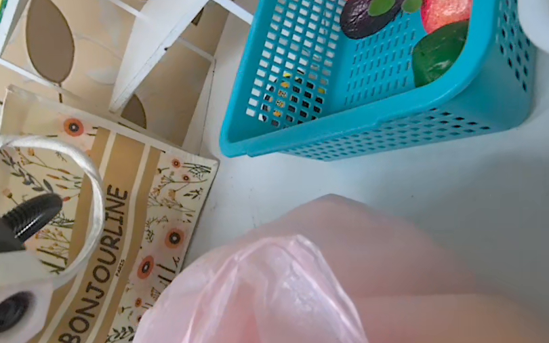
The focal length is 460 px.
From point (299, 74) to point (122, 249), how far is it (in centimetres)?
31.4

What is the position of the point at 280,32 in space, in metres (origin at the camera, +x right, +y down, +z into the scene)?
(0.005, -0.138, 0.480)

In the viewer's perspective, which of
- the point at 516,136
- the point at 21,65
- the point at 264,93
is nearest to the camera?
the point at 516,136

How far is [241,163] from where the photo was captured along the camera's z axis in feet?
2.00

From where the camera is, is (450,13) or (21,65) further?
(21,65)

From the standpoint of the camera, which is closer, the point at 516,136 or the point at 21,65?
the point at 516,136

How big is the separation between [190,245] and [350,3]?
0.36 meters

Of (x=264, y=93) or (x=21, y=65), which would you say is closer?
(x=264, y=93)

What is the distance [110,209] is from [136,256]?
70 mm

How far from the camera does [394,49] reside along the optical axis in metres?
0.45

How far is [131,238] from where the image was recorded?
599mm

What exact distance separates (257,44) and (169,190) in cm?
27.4

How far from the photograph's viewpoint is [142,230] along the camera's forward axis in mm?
614

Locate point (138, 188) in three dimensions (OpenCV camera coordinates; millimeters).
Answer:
(-193, 21, 627)

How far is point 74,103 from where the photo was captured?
0.77 metres

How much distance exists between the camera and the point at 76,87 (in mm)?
775

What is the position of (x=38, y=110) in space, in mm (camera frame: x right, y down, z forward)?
(-310, -76, 558)

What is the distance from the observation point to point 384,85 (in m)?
0.44

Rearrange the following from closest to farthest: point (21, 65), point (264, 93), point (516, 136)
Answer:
point (516, 136)
point (264, 93)
point (21, 65)

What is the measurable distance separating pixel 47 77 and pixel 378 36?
57.3 centimetres

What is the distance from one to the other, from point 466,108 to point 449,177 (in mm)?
77

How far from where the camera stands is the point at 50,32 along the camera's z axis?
2.466 ft

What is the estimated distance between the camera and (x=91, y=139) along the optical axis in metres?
0.59
